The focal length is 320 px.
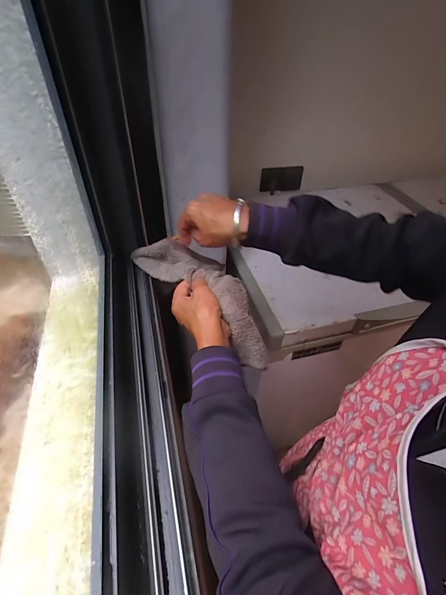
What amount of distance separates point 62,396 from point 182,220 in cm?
29.6

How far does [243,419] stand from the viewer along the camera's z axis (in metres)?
0.309

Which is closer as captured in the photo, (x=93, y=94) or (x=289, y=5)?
(x=93, y=94)

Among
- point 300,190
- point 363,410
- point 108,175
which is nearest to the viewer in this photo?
point 363,410

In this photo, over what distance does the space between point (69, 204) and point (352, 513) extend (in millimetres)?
549

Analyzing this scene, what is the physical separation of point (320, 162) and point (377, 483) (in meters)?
1.203

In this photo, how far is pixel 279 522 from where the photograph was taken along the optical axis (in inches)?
9.85

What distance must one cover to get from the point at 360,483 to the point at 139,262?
475 millimetres

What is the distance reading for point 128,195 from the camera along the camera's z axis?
21.28 inches

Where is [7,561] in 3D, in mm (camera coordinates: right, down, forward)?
(-218, 267, 319)

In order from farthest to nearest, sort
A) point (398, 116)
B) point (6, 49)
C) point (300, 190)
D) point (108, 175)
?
point (300, 190)
point (398, 116)
point (108, 175)
point (6, 49)

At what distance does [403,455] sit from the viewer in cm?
19.6

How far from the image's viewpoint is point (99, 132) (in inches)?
18.23

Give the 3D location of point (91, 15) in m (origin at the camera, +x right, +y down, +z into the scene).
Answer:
(-0.154, -0.329, 0.368)

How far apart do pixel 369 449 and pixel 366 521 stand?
4.5cm

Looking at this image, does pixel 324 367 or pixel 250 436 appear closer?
pixel 250 436

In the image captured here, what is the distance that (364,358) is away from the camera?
109.3cm

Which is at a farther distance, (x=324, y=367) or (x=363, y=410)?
(x=324, y=367)

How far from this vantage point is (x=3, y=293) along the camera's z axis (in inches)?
88.04

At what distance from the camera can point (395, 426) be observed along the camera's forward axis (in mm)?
224

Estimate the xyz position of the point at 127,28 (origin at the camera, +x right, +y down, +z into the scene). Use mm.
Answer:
(-149, -416, 489)

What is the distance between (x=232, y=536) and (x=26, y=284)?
2.505 metres

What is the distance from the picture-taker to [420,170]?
1269mm
